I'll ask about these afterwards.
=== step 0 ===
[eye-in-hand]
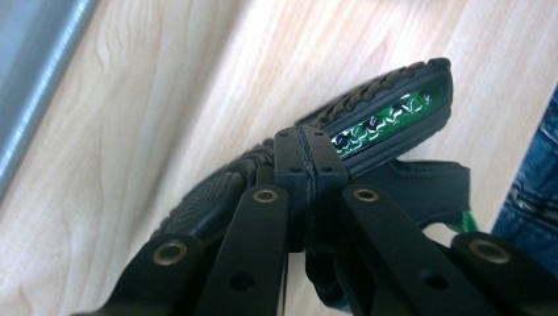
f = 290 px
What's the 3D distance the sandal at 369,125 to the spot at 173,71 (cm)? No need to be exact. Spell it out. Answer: Twelve centimetres.
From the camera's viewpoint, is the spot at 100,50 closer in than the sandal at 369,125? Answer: No.
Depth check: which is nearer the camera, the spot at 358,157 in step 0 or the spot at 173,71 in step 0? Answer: The spot at 358,157 in step 0.
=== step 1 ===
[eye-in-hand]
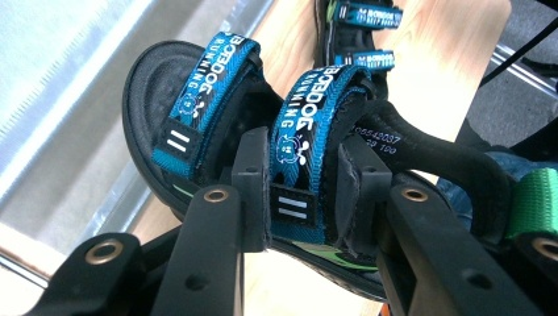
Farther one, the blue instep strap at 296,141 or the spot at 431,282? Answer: The blue instep strap at 296,141.
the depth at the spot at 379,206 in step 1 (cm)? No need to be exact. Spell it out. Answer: Eight centimetres.
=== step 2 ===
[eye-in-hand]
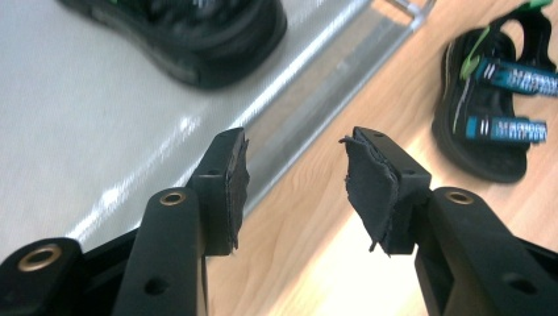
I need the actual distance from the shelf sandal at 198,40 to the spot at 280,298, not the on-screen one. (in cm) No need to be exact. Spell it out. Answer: Twenty-six centimetres.
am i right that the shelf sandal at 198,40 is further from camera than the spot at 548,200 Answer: No.
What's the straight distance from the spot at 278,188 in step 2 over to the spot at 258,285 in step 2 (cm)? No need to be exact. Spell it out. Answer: Ten centimetres.
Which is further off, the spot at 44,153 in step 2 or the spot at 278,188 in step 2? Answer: The spot at 278,188 in step 2.
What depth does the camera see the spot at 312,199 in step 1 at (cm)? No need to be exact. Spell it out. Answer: Nine centimetres.
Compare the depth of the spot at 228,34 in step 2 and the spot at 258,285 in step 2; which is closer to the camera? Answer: The spot at 228,34 in step 2.
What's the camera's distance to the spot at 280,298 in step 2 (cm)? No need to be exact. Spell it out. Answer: Thirty centimetres.
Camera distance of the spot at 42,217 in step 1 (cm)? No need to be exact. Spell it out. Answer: Thirty-one centimetres.
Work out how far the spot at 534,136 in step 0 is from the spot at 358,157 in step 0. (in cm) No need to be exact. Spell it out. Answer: Fifteen centimetres.
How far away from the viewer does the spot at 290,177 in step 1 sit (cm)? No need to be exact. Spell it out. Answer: Ten centimetres.
